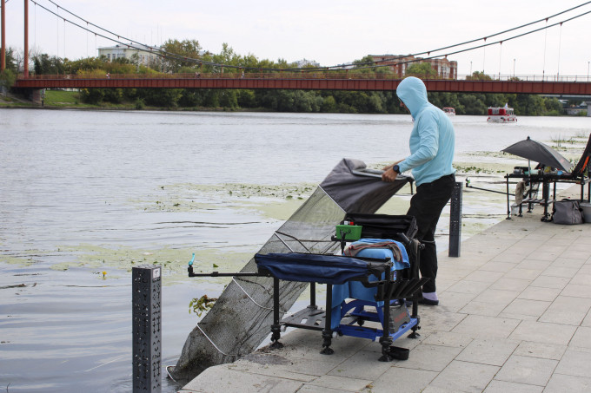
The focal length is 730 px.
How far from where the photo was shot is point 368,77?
6975cm

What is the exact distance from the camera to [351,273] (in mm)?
4520

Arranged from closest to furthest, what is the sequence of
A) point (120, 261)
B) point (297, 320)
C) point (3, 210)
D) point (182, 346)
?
point (297, 320) < point (182, 346) < point (120, 261) < point (3, 210)

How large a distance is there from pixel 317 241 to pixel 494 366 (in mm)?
1699

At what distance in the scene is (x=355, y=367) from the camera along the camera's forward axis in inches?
185

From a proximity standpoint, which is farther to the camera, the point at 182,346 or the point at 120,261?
the point at 120,261

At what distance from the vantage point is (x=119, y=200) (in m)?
17.4

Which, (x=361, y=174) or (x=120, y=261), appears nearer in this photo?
(x=361, y=174)

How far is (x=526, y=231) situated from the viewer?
35.1 ft

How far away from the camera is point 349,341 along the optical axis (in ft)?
17.3

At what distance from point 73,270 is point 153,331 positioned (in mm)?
6007

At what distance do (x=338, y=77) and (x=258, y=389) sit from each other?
220 feet

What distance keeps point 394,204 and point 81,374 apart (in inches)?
413

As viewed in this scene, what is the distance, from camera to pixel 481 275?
7.60m

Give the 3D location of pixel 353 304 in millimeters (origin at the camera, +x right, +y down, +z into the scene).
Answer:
(411, 772, 5223)

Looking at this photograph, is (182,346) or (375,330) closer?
(375,330)

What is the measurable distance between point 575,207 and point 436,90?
53.4 m

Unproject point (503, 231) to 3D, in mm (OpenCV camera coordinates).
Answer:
(3005, 502, 10609)

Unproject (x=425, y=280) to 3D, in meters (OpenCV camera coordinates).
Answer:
(0.94, 0.61, 5.30)

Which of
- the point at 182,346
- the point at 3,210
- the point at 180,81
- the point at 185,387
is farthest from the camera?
the point at 180,81

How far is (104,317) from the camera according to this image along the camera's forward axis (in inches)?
294

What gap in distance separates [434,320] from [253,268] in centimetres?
152

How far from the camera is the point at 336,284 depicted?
4930 millimetres
